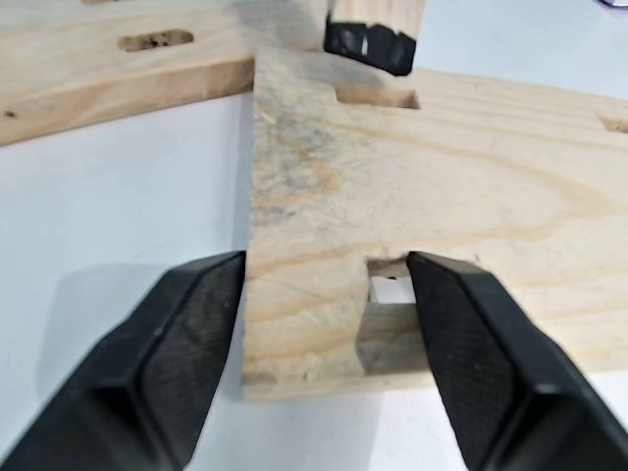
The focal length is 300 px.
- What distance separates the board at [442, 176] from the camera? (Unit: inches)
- 4.7 in.
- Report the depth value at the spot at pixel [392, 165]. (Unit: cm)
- 11.9 cm.
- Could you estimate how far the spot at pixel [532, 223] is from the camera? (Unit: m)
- 0.115 m.
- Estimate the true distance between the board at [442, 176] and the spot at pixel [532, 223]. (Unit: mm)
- 38 mm.
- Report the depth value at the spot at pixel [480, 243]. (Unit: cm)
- 10.7 cm.
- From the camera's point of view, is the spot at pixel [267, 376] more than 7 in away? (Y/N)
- N.
